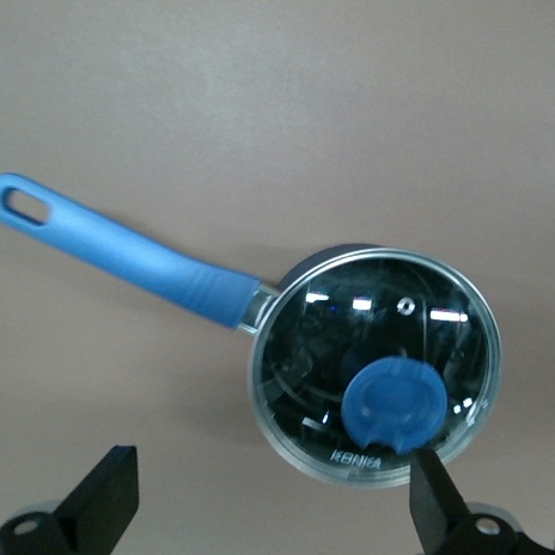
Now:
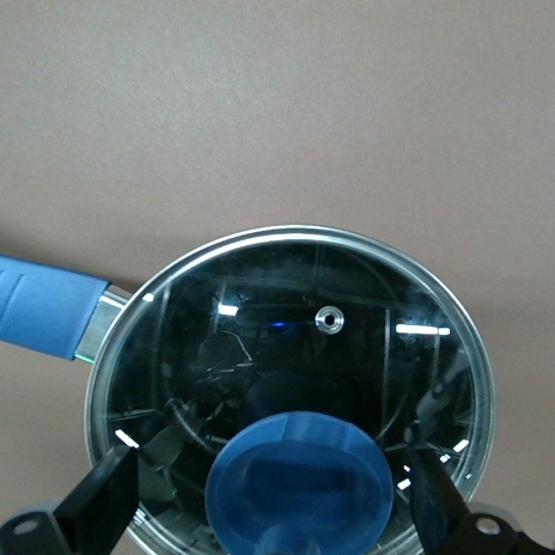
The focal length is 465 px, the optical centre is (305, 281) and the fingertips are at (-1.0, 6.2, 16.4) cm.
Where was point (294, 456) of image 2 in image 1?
[391, 383]
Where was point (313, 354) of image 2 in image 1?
[391, 328]
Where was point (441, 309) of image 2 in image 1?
[471, 301]
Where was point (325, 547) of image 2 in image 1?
[406, 436]
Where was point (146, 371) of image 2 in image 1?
[289, 336]
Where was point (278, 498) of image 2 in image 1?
[380, 409]
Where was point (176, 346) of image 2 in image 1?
[308, 321]
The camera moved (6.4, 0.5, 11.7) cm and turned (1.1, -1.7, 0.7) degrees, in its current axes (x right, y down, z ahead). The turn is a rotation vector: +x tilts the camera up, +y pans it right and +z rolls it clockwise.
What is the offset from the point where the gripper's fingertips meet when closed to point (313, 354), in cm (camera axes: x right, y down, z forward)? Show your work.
Same point in image 1: (391, 328)
Lens distortion: small
Without the rotation = (391, 328) rotated by (-1.1, 1.7, -0.7) degrees = (406, 336)
Shift in x = 406 - 313 = 93 px
Pixels from centre = 406 - 305 = 101 px
Depth = (focal length * move right - pixels from centre * move ahead) / shift = (465 * 6.4 - 101 * 11.7) / 93 = (2976 - 1181.7) / 93 = 1794.3 / 93 = 19.3 cm
Right of the camera = (x - centre x) * depth / focal length = (313 - 305) * 19.3 / 465 = 0.3 cm
Down from the camera = (y - centre y) * depth / focal length = (354 - 281) * 19.3 / 465 = 3.0 cm
Offset = (right, down, depth) - fingertips = (0.3, 3.0, 19.3) - (-1.0, 6.2, 16.4) = (1.3, -3.2, 2.9) cm
Between the fingers? no
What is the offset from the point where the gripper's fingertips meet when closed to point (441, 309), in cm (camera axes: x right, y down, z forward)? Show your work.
Same point in image 1: (471, 301)
Lens distortion: small
Without the rotation = (471, 301) rotated by (-1.1, 1.7, -0.7) degrees = (487, 308)
Shift in x = 487 - 441 = 46 px
Pixels from centre = 487 - 305 = 182 px
Depth = (focal length * move right - pixels from centre * move ahead) / shift = (465 * 6.4 - 182 * 11.7) / 46 = (2976 - 2129.4) / 46 = 846.6 / 46 = 18.4 cm
Right of the camera = (x - centre x) * depth / focal length = (441 - 305) * 18.4 / 465 = 5.4 cm
Down from the camera = (y - centre y) * depth / focal length = (309 - 281) * 18.4 / 465 = 1.1 cm
Offset = (right, down, depth) - fingertips = (5.4, 1.1, 18.4) - (-1.0, 6.2, 16.4) = (6.4, -5.1, 2.0) cm
Between the fingers? no
